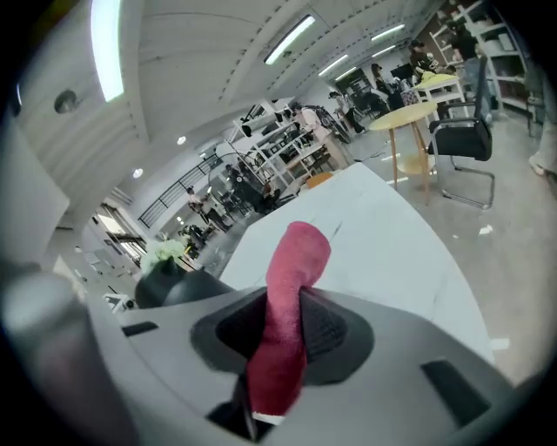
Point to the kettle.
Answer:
[178, 283]

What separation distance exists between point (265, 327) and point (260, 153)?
2622 mm

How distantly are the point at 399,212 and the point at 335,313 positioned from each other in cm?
26.6

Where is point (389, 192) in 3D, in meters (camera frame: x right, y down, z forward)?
(0.260, -0.069, 0.268)

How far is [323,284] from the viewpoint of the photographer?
22.8 cm

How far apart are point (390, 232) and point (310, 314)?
8.96 inches

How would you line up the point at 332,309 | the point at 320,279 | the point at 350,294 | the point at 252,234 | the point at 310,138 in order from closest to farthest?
the point at 332,309 < the point at 350,294 < the point at 320,279 < the point at 252,234 < the point at 310,138

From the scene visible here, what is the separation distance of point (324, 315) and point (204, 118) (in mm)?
3585

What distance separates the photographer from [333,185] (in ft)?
1.603

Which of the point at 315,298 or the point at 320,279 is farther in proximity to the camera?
the point at 320,279

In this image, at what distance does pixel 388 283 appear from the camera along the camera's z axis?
15.3cm

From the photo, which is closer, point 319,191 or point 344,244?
point 344,244

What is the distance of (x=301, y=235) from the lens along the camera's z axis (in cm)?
11.6

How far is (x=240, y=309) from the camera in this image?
0.069m

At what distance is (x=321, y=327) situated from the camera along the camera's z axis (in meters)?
0.072

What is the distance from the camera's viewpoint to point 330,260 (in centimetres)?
25.8

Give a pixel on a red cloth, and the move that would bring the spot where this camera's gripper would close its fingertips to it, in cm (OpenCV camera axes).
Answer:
[286,322], offset (0.9, 1.9, -2.7)

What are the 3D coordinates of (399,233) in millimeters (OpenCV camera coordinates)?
(209, 21, 191)

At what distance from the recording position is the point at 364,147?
8.262ft
